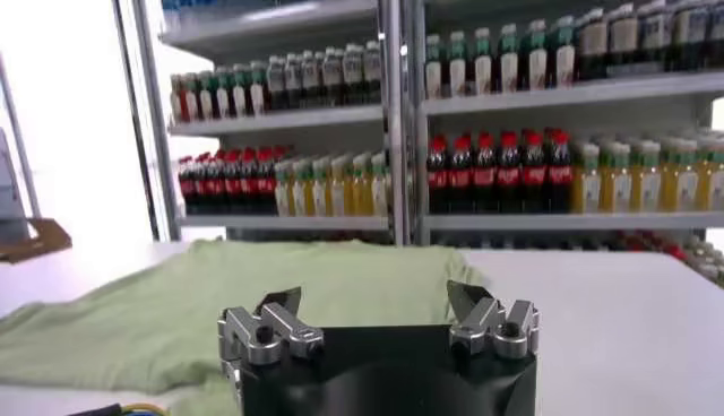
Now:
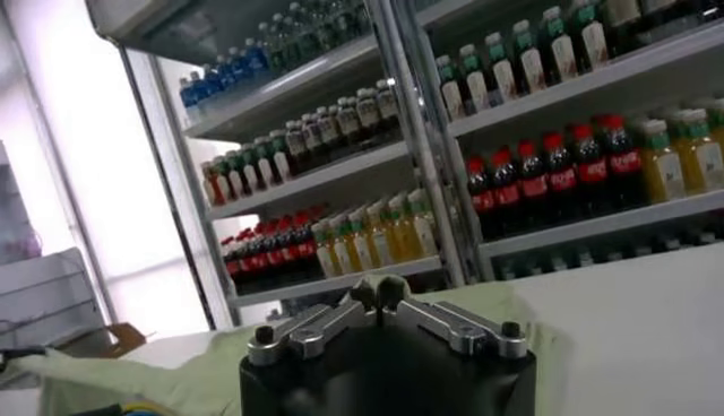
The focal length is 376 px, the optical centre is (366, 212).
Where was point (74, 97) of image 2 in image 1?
out of view
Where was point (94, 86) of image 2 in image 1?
out of view
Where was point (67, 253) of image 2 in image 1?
out of view
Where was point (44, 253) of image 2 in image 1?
out of view
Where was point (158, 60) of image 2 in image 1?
out of view
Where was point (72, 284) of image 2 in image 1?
out of view
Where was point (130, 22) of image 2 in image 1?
out of view
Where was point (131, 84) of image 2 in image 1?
out of view
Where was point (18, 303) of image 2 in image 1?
out of view
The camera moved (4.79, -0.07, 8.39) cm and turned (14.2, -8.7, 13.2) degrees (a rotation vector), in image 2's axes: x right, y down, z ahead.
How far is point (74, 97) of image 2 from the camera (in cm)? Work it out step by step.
In image 1: out of view, so can't triangulate
Estimated depth ≈ 261.0 cm
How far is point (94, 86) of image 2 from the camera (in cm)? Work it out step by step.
In image 1: out of view, so can't triangulate
Estimated depth ≈ 251.0 cm
